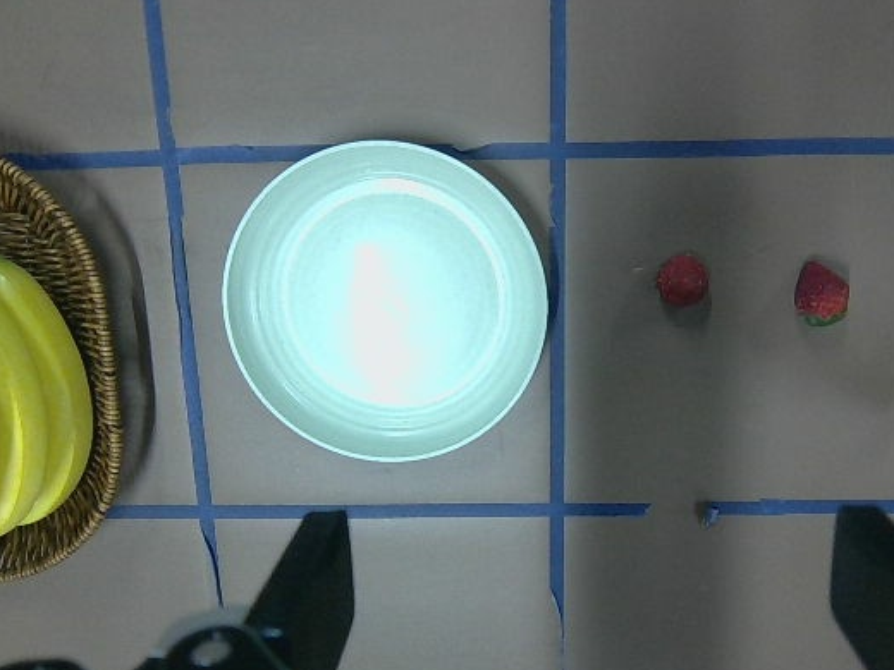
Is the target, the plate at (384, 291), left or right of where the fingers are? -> Left.
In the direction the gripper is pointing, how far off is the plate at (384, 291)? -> 34.5 cm.
